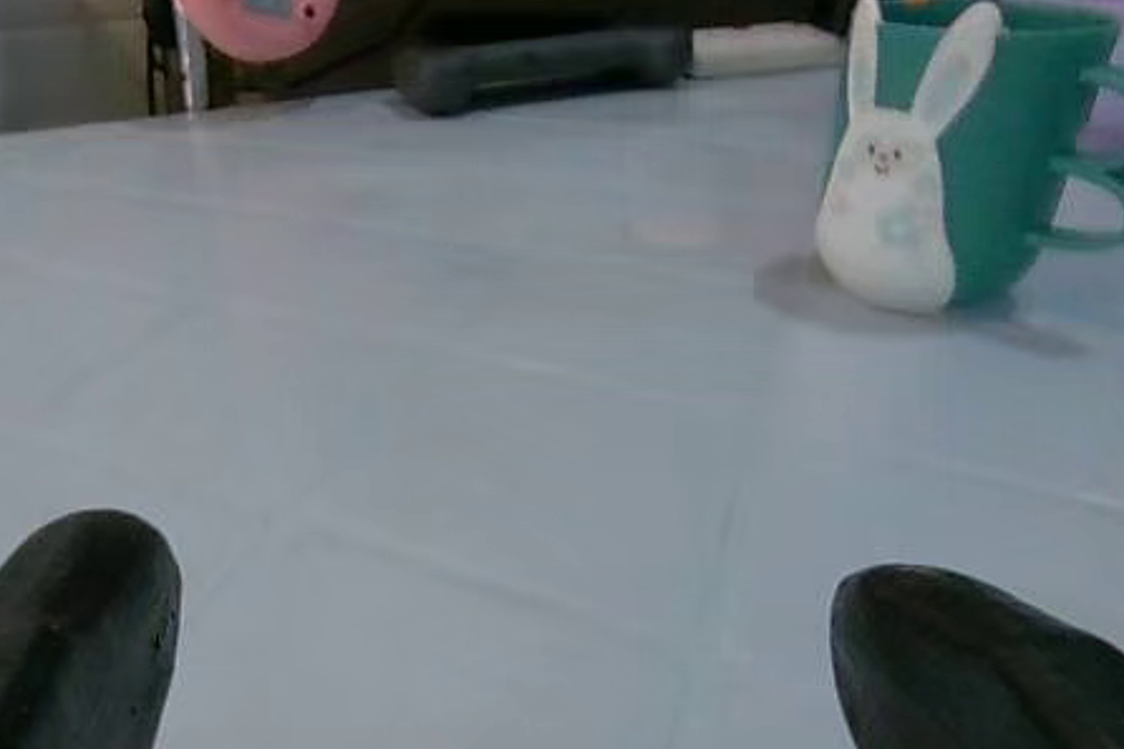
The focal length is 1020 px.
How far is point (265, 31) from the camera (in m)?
0.604
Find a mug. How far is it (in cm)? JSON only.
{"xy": [961, 152], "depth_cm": 31.6}
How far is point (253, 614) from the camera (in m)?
0.228
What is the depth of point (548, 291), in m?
0.384
